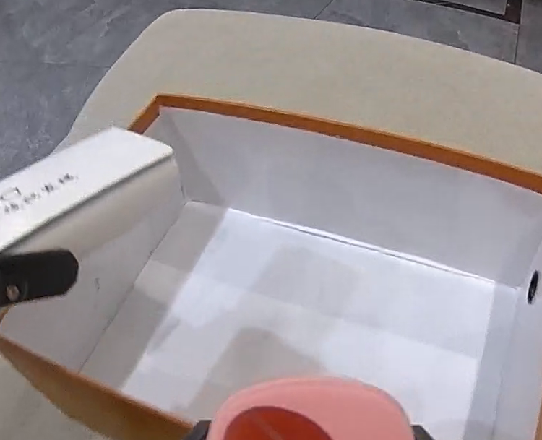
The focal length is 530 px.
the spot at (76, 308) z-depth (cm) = 34.6
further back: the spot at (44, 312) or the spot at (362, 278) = spot at (362, 278)
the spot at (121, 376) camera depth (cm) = 35.5
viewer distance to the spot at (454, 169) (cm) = 32.5
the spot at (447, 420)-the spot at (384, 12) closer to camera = spot at (447, 420)
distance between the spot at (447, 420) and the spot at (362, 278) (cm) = 12.3
